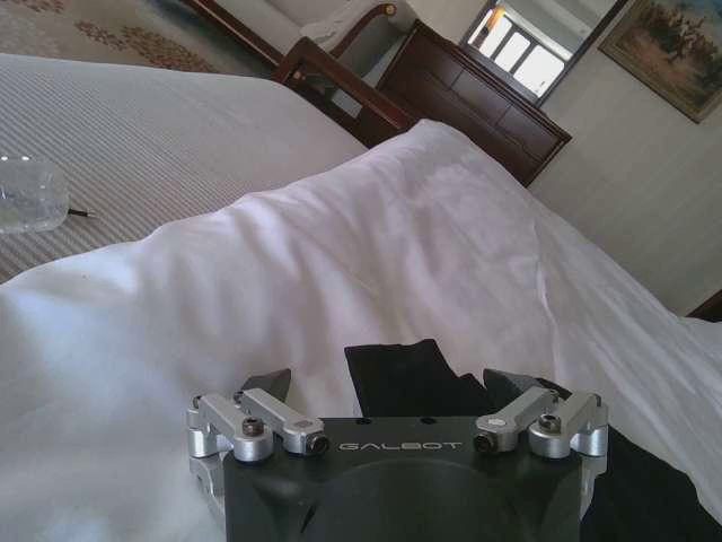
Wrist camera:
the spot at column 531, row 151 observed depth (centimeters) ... 270.2
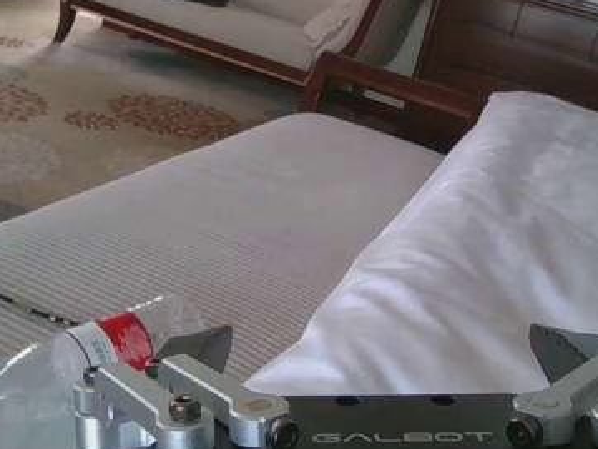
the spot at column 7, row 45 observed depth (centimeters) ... 323.3
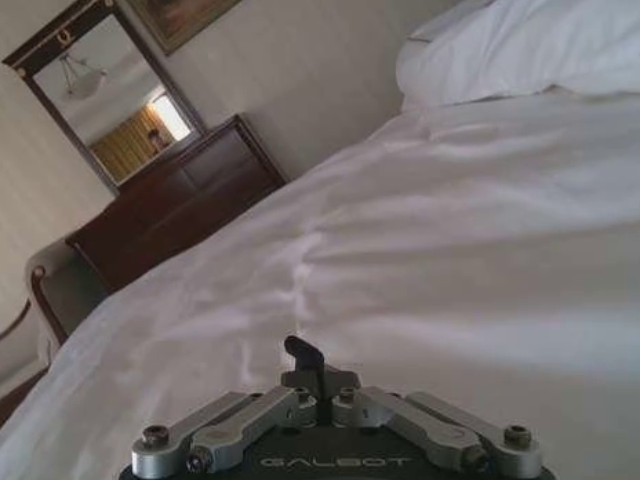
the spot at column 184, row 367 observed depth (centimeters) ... 59.5
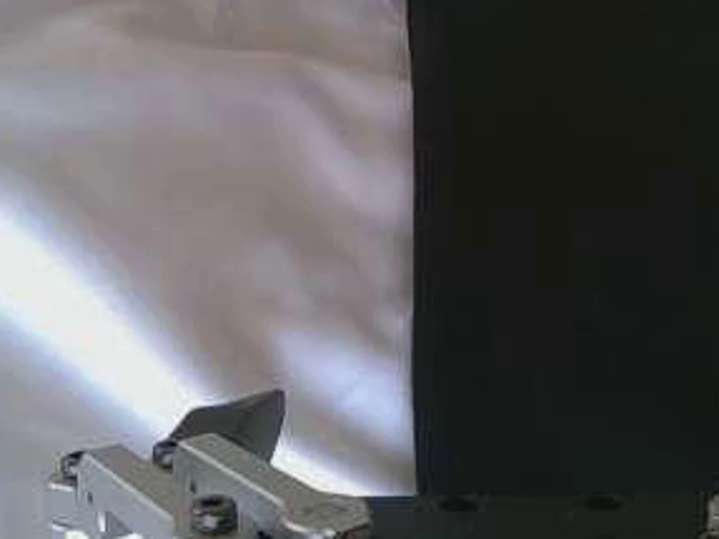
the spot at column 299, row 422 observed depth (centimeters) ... 22.8
